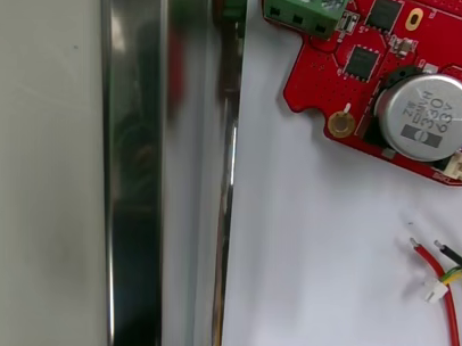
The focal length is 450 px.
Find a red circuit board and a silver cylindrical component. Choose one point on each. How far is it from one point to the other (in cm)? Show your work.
Red circuit board: at (447, 29), depth ≈ 8.9 cm
Silver cylindrical component: at (422, 117), depth ≈ 8.0 cm
Difference in the image plane ≈ 2.2 cm
Depth difference = 8.9 - 8.0 = 0.9 cm
Straight-line distance = sqrt(difference in the image plane^2 + depth difference^2) = sqrt(2.2^2 + 0.9^2) = 2.4 cm
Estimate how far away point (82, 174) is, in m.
0.114
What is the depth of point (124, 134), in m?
0.077
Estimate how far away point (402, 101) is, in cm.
8.0
